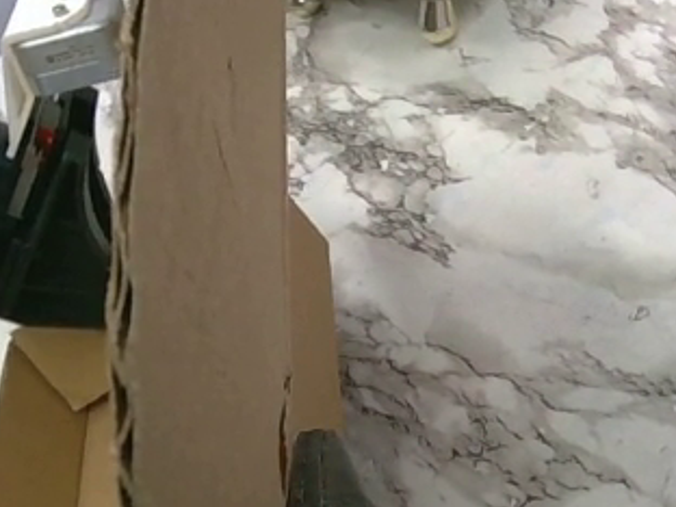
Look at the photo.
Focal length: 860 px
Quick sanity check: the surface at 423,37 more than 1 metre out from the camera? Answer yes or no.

No.

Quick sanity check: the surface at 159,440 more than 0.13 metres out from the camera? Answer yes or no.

No.

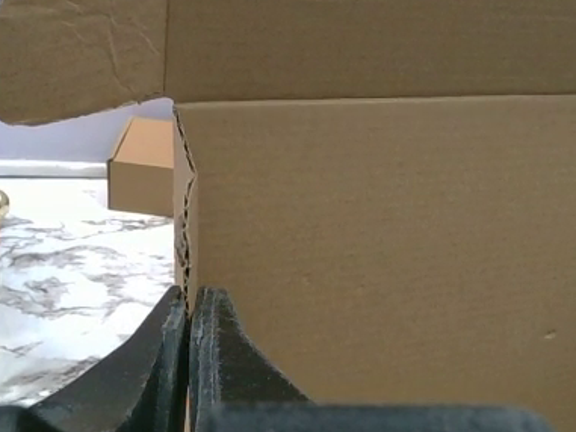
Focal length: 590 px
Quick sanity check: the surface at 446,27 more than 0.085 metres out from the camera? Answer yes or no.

Yes.

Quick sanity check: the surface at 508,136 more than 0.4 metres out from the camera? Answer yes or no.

No.

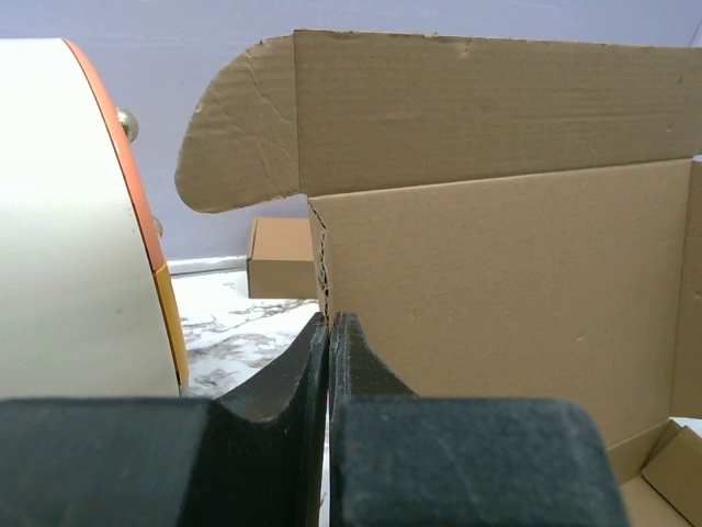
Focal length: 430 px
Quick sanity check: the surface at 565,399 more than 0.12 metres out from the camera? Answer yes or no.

Yes.

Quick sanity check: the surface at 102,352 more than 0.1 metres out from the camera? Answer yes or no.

Yes.

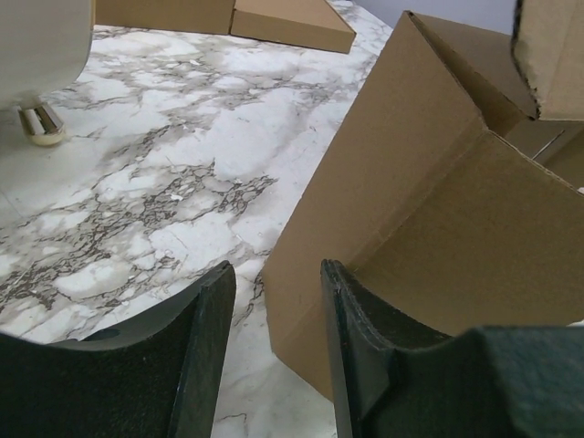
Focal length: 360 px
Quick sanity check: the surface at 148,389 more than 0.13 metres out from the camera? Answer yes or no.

No.

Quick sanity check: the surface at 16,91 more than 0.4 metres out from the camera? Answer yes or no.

No.

